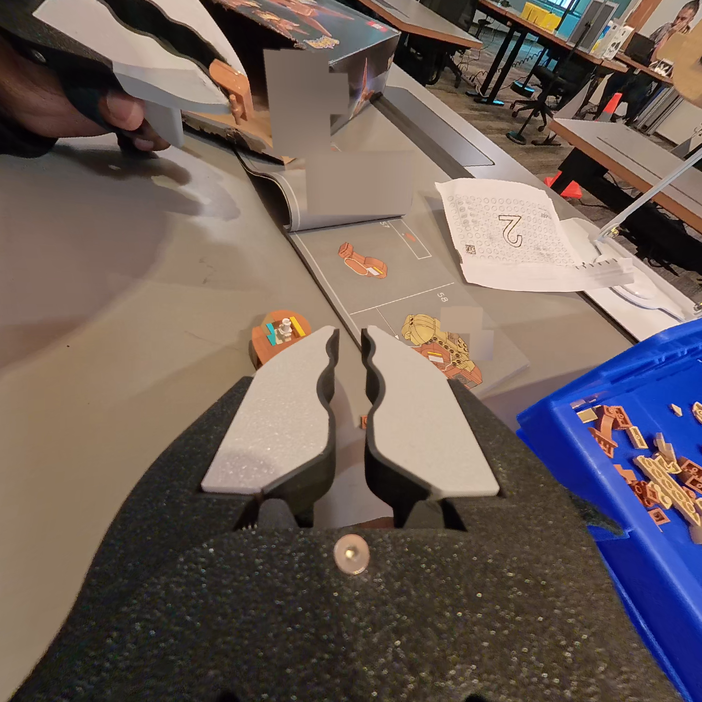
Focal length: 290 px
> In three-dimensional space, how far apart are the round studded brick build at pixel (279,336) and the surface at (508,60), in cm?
Approx. 522.1 cm
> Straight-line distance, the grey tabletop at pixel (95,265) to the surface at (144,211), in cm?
Approx. 6.4 cm
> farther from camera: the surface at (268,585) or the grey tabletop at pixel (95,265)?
The grey tabletop at pixel (95,265)
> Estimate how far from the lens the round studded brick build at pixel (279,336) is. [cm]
Approx. 18.1 cm
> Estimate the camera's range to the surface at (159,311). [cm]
Approx. 18.5 cm
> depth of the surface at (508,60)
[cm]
Approx. 354.6 cm
